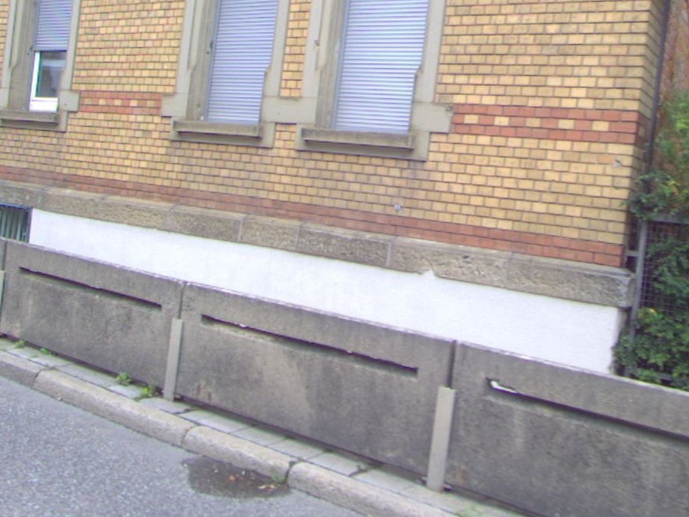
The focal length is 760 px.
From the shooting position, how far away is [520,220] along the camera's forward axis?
5749 mm

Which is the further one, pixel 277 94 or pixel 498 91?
pixel 277 94

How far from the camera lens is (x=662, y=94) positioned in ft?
18.4

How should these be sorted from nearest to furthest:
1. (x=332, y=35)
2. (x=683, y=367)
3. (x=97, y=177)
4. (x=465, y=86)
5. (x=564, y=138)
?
(x=683, y=367)
(x=564, y=138)
(x=465, y=86)
(x=332, y=35)
(x=97, y=177)

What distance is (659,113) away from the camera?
5.60m

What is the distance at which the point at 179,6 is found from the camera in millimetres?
7958

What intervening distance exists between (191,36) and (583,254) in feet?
15.1

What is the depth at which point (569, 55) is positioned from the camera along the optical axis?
554 centimetres

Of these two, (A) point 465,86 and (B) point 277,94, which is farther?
(B) point 277,94

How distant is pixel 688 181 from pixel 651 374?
1.49m

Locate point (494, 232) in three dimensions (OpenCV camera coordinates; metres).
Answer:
(1.17, -0.19, 5.87)

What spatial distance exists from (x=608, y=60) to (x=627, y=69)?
15 cm

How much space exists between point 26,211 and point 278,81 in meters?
4.12

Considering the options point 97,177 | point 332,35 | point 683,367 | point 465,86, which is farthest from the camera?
point 97,177

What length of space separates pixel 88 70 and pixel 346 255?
165 inches

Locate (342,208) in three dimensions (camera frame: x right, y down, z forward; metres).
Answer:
(0.00, -0.43, 6.73)

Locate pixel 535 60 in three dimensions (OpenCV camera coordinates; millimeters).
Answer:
(1469, -1463, 5719)

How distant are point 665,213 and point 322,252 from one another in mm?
2869

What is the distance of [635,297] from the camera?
531cm

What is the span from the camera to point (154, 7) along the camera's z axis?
8.17 metres

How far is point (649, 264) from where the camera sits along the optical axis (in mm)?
5451

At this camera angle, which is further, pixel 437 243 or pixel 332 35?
pixel 332 35

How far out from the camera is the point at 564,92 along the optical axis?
5570 mm
